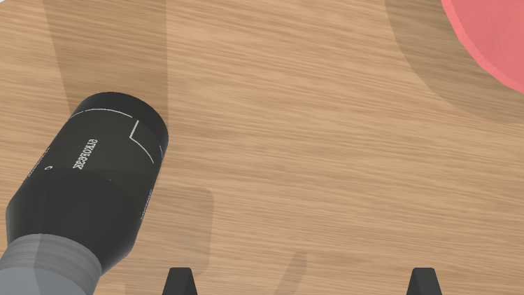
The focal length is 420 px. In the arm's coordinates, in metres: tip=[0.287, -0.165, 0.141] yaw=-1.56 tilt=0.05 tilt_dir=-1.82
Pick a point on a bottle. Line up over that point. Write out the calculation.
Bottle: at (80, 207)
Going straight down, the gripper lands at: (292, 121)
Gap right in the picture ≈ -0.073 m
Gap up in the picture ≈ 0.013 m, ignoring height (the point only appears below the landing spot because of the viewpoint)
Picture right, in the arm's axes = (cos(yaw), sin(yaw)) = (cos(-1.56), sin(-1.56)) = (0.011, -1.000)
Picture up, in the arm's axes = (-sin(yaw), cos(yaw)) = (1.000, 0.011)
Move = gap right × picture right + gap up × picture up = -0.073 × (0.011, -1.000) + 0.013 × (1.000, 0.011) = (0.012, 0.073) m
Goal = tip + move = (0.287, -0.165) + (0.012, 0.073) = (0.299, -0.092) m
Length of the move = √(0.012² + 0.073²) = 0.074 m
Already lined up (within 0.02 m)? 0.074 ≥ 0.02, so no
